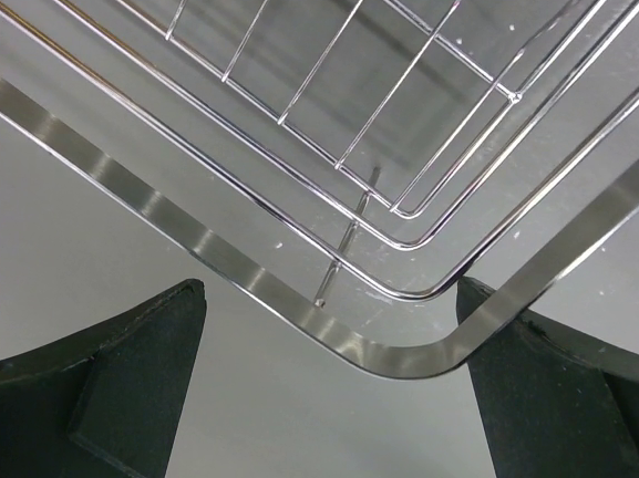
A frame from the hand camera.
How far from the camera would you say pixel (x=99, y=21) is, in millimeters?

205mm.

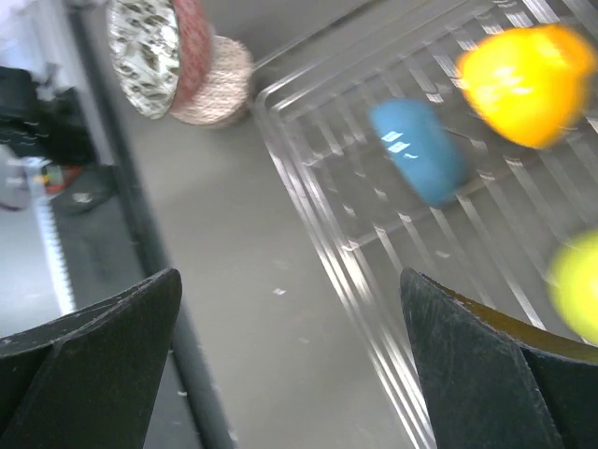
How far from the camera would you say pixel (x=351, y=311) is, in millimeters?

406mm.

